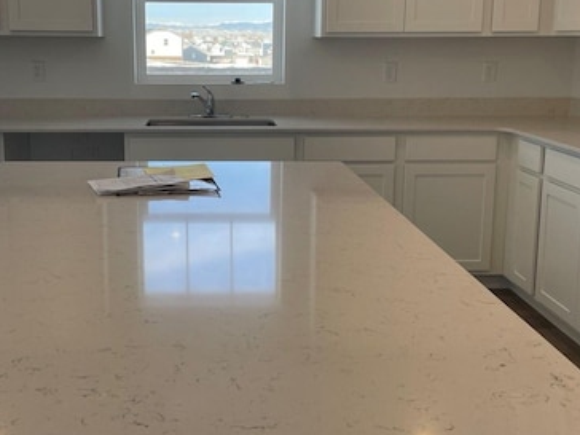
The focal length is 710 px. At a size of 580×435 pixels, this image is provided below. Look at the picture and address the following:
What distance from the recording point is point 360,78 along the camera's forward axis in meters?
4.25

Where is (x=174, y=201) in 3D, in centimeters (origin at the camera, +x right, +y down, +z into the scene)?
(-31, -4, 187)

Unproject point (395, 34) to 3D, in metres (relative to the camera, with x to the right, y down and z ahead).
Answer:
(0.59, -1.02, 3.92)

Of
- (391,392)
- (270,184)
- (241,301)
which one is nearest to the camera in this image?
(391,392)

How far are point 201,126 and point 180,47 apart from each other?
2.58 ft

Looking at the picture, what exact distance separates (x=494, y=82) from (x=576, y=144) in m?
1.27

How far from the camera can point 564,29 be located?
153 inches

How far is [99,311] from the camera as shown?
1.13m

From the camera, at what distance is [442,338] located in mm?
1062

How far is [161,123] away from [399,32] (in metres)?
1.42

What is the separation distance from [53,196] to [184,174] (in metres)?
0.40

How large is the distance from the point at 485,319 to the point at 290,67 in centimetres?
325

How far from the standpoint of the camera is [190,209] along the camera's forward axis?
5.86 ft

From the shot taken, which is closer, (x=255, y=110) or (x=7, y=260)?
(x=7, y=260)

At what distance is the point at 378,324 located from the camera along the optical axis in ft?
3.64

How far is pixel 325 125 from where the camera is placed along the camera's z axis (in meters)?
3.79

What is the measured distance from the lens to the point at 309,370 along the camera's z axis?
95cm

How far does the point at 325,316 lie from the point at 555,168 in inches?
97.8

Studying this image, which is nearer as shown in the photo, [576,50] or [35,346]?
[35,346]

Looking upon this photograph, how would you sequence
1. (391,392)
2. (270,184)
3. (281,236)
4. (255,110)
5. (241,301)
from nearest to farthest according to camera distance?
(391,392) → (241,301) → (281,236) → (270,184) → (255,110)

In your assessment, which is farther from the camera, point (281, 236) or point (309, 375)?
point (281, 236)

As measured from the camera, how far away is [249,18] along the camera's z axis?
4228 millimetres

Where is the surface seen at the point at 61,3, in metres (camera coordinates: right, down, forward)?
(-1.23, -1.15, 3.67)
